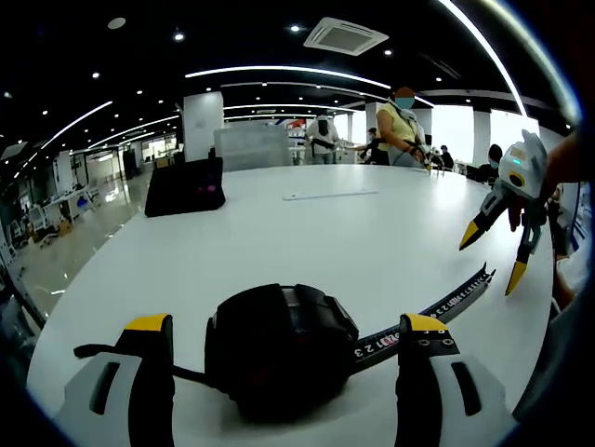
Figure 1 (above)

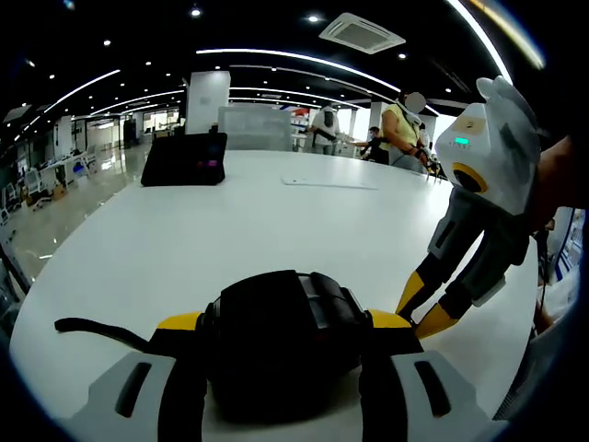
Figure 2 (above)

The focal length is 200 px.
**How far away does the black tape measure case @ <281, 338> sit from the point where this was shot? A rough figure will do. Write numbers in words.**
Seven centimetres

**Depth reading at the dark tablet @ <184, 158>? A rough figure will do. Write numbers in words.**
Forty-three centimetres

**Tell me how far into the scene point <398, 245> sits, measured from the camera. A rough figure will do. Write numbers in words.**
Twenty-eight centimetres

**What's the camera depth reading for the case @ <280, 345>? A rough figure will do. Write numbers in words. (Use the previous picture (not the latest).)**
Seven centimetres

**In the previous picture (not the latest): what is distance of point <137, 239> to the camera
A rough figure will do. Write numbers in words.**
Thirty-two centimetres

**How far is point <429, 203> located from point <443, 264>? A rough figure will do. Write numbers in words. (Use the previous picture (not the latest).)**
Thirty-four centimetres

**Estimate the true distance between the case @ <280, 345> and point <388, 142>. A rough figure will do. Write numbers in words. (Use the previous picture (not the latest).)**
One hundred fifty-nine centimetres

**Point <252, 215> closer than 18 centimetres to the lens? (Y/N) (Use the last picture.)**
N

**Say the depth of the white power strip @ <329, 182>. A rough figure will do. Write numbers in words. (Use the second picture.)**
Fifty-five centimetres

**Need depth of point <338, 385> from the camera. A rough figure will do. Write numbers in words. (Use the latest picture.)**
Ten centimetres

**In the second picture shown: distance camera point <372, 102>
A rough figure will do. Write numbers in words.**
Five hundred thirteen centimetres

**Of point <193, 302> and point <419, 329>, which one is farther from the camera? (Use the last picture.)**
Point <193, 302>

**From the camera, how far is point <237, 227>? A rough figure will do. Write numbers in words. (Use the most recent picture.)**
Twenty-eight centimetres

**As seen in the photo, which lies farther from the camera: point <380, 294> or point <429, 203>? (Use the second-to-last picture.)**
Point <429, 203>

